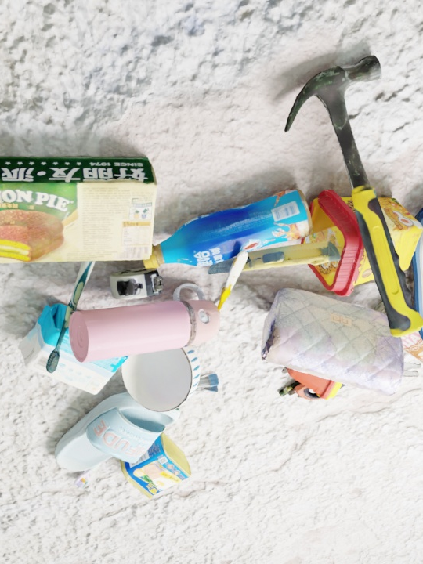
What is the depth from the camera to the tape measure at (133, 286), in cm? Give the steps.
Edges: (110, 286), (162, 281)
Real size across the view: about 6.9 cm
Apparent size = sqrt((162 - 110)^2 + (286 - 281)^2) = 52 px
Focal length: about 720 px
Depth = focal length * real size / apparent size = 720 * 6.9 / 52 = 95.5 cm
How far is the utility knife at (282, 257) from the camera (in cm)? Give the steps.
Edges: (209, 268), (339, 253)
Real size across the view: about 17.2 cm
Apparent size = sqrt((339 - 209)^2 + (268 - 253)^2) = 131 px
Depth = focal length * real size / apparent size = 720 * 17.2 / 131 = 94.5 cm
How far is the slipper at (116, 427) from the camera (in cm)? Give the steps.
Edges: (56, 461), (178, 410)
Real size across the view: about 20.5 cm
Apparent size = sqrt((178 - 56)^2 + (461 - 410)^2) = 132 px
Depth = focal length * real size / apparent size = 720 * 20.5 / 132 = 111.8 cm
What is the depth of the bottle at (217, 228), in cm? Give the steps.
Edges: (143, 261), (309, 212)
Real size across the view: about 22.1 cm
Apparent size = sqrt((309 - 143)^2 + (261 - 212)^2) = 173 px
Depth = focal length * real size / apparent size = 720 * 22.1 / 173 = 92.0 cm
